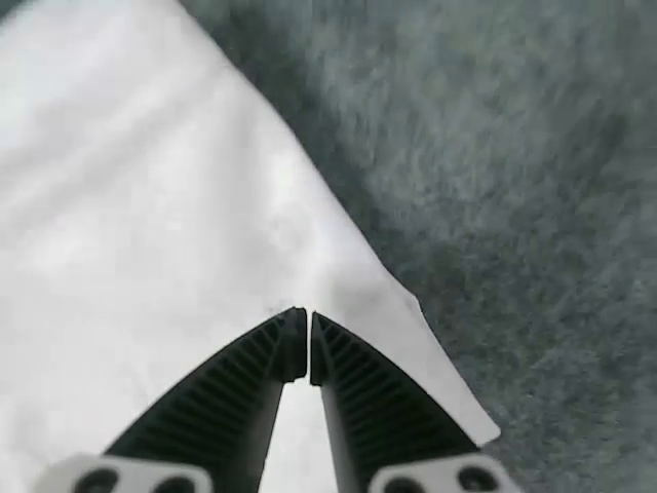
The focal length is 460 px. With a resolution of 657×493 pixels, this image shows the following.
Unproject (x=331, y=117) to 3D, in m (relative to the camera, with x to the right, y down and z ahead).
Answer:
(-0.002, -0.039, 0.140)

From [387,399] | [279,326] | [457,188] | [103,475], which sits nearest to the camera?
[103,475]

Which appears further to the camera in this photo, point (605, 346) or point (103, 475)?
point (605, 346)

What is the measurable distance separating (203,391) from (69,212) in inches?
3.40

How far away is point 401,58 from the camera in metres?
0.135

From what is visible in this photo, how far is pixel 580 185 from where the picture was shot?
0.151 meters

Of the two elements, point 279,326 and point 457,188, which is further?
point 457,188

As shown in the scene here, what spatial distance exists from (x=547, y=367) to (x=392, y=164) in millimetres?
99

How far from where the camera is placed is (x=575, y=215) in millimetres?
155

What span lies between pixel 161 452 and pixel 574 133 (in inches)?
5.58

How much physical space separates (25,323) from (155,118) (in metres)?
0.082

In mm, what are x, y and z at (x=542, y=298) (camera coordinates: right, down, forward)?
(72, 18, 165)

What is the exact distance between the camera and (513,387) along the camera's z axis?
0.583 ft

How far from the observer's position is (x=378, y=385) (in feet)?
0.332

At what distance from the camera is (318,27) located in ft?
0.429

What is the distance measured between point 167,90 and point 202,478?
108 millimetres

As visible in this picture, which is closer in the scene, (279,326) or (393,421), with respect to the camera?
(393,421)

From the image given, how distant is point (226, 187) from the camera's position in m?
0.138

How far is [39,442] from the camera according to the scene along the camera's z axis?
0.550ft

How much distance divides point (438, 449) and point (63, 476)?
0.199ft

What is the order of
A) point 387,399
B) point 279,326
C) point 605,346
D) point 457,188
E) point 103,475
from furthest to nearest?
point 605,346 → point 457,188 → point 279,326 → point 387,399 → point 103,475

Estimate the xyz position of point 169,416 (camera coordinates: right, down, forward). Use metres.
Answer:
(-0.032, 0.032, 0.088)

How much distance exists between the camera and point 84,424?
0.167 metres
